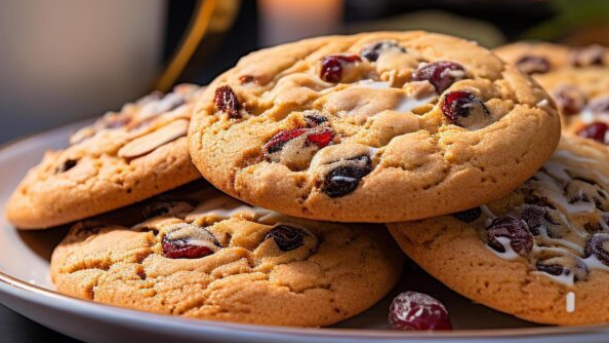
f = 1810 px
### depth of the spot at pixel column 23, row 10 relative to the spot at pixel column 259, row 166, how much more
4.7 inches.

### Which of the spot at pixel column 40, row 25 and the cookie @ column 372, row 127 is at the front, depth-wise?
The cookie @ column 372, row 127.

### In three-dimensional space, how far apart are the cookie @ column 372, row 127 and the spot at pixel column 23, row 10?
6.0 inches.

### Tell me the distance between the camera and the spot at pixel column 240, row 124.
17.1 inches.

